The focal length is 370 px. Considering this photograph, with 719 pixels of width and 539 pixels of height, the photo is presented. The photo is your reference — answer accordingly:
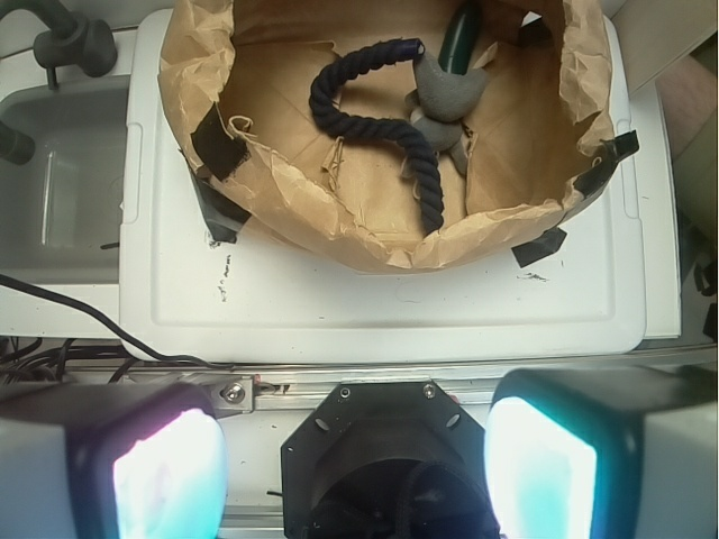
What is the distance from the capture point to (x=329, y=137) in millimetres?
290

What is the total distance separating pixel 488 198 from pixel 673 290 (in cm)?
17.1

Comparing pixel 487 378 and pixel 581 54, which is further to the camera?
pixel 487 378

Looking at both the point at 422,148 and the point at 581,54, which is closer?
the point at 581,54

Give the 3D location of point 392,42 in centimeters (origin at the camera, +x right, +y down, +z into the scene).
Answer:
(3.4, -15.4, 23.8)

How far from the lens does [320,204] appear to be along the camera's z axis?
16.8 cm

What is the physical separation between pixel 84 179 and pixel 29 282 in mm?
100

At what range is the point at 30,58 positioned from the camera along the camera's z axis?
30.9 centimetres

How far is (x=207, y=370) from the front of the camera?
0.281m

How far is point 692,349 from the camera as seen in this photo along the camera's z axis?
0.275 meters

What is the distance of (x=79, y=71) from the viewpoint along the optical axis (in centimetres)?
30.7

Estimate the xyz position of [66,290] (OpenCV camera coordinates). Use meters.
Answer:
(-0.227, 0.013, 0.293)

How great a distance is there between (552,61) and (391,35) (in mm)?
126

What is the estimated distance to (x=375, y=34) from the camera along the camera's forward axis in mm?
293

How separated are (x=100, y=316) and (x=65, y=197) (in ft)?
0.381

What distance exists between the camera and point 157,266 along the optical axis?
11.21 inches

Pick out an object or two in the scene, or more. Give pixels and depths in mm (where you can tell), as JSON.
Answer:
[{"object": "blue rope", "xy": [379, 128]}, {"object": "white plastic lid", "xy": [371, 303], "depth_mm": 280}, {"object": "crumpled brown paper basket", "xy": [338, 229]}]
